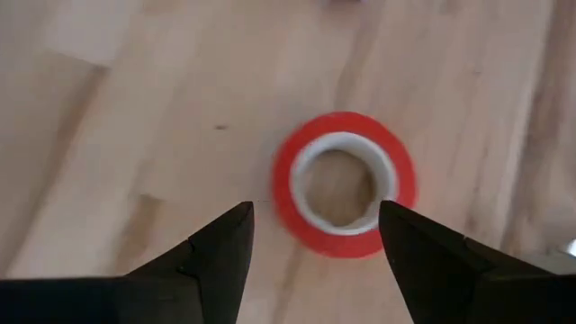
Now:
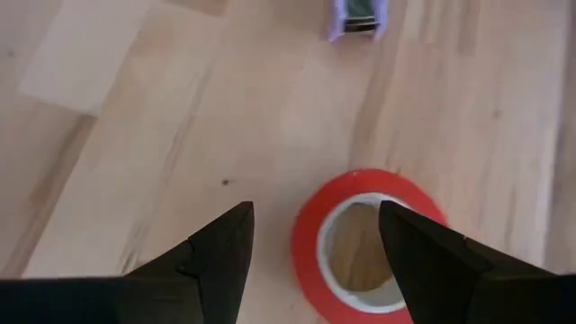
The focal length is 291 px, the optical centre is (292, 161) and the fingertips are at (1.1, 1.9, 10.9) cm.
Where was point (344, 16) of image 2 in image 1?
out of view
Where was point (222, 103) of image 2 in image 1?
[219, 56]
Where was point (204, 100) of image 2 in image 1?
[203, 54]
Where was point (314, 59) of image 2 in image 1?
[306, 18]
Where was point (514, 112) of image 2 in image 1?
[492, 74]
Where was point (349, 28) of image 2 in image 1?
out of view
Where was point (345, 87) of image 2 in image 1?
[333, 43]
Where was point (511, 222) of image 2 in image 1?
[481, 173]
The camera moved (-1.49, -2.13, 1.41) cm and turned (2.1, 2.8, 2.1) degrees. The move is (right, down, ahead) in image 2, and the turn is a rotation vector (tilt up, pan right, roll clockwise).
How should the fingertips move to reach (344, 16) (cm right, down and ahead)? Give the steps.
Match in image 1: out of view, so can't triangulate
Depth ≈ 13.4 cm
Right of the camera = (x − centre x) × depth / focal length = (344 − 292) × 13.4 / 291 = 2.4 cm
Down from the camera = (y − centre y) × depth / focal length = (16 − 161) × 13.4 / 291 = -6.7 cm
Offset = (right, down, depth) − fingertips = (2.4, -6.7, 13.4) − (1.1, 1.9, 10.9) = (1.3, -8.6, 2.5) cm
Between the fingers? no
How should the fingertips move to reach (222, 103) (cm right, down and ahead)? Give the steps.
Match in image 1: (219, 56)
Lens distortion: small
Corrected for the turn = (219, 56) rotated by (-2.1, -2.8, -2.1) degrees = (201, 70)
Disparity in y = 70 − 103 = -33 px
Pixels from centre = 70 − 161 = -91 px
Depth = (focal length × move down − pixels from centre × move ahead) / disparity = (291 × (-2.13) − (-91) × 1.41) / (-33) = (-619.83 − (-128.31)) / (-33) = -491.52 / (-33) = 14.9 cm
Right of the camera = (x − centre x) × depth / focal length = (222 − 292) × 14.9 / 291 = -3.6 cm
Down from the camera = (y − centre y) × depth / focal length = (103 − 161) × 14.9 / 291 = -3.0 cm
Offset = (right, down, depth) − fingertips = (-3.6, -3.0, 14.9) − (1.1, 1.9, 10.9) = (-4.7, -4.9, 4.0) cm
Between the fingers? no
